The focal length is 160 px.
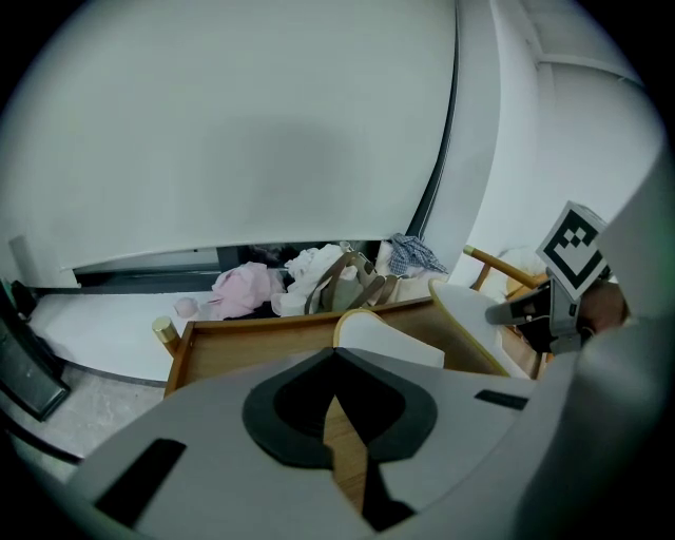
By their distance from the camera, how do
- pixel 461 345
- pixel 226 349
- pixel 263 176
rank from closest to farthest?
pixel 226 349 < pixel 461 345 < pixel 263 176

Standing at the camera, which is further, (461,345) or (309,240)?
(309,240)

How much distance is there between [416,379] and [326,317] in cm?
17.8

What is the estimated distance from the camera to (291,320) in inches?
8.52

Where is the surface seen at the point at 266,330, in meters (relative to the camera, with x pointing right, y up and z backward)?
(-0.091, -0.082, -0.202)

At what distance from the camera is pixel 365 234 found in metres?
0.71

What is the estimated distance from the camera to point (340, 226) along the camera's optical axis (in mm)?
632

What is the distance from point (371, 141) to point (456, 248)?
0.57 m

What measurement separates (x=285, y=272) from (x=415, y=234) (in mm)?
702

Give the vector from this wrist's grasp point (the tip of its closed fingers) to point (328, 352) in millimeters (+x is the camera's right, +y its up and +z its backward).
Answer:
(-11, 0, 14)

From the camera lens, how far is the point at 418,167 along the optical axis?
1.977 ft

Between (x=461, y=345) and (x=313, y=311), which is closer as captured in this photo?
(x=461, y=345)

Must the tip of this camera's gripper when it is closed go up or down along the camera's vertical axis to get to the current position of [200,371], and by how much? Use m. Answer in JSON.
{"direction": "down", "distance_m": 0.061}

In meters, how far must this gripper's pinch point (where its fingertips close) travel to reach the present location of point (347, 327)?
0.11

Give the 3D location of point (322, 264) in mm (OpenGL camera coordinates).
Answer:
(-38, 23, -546)

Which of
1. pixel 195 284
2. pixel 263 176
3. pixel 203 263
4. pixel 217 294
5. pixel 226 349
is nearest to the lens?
pixel 226 349

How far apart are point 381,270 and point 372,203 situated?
33.3cm

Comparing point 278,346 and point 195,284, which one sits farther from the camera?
point 195,284

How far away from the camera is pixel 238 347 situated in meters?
0.17

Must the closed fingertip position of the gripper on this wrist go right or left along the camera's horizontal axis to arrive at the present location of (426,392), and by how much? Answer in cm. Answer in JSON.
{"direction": "right", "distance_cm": 3.1}

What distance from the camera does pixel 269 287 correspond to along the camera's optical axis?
0.55 metres

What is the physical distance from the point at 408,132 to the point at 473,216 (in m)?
0.44

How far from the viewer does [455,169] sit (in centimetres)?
55.7

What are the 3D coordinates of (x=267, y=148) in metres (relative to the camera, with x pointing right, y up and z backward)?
(-0.189, 0.354, -0.372)

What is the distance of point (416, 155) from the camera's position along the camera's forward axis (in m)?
0.56

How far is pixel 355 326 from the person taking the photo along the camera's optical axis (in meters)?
0.22

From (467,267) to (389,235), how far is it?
1.470 ft
